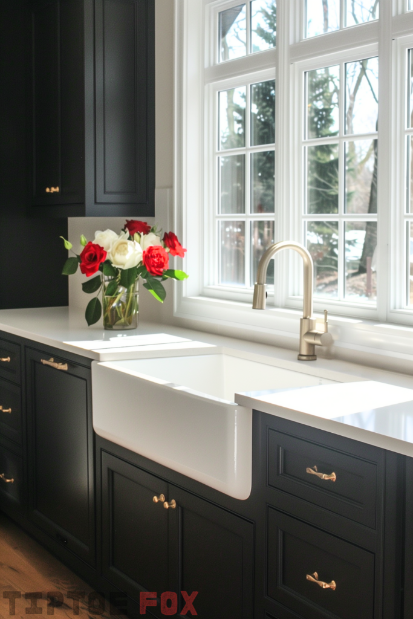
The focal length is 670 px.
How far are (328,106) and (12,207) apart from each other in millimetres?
1932

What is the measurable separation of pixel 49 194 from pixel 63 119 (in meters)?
0.39

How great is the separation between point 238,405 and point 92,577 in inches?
48.0

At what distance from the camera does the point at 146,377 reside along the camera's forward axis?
81.0 inches

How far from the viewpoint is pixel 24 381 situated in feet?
9.72

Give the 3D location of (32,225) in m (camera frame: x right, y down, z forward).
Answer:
(-0.99, -0.47, 3.79)

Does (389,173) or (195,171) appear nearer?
(389,173)

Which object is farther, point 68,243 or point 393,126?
point 68,243

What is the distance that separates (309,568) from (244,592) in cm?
28

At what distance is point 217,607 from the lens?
187 cm

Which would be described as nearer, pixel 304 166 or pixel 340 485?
pixel 340 485

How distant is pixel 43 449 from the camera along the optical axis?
113 inches

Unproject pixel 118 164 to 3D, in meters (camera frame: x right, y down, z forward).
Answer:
(-0.41, -0.68, 3.15)

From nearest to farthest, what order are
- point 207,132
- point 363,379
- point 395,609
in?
point 395,609 → point 363,379 → point 207,132

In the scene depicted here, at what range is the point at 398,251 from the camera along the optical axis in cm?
225

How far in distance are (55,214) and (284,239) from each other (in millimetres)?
1309

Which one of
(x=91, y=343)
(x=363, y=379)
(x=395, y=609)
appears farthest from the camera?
(x=91, y=343)

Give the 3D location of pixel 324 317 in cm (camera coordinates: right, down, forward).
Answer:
(40, 3, 227)

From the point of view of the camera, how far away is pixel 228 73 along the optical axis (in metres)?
2.95

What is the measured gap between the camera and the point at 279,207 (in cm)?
268

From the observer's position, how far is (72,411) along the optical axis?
8.46ft

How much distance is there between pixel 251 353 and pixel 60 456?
0.93 meters

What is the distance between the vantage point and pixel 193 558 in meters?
1.96
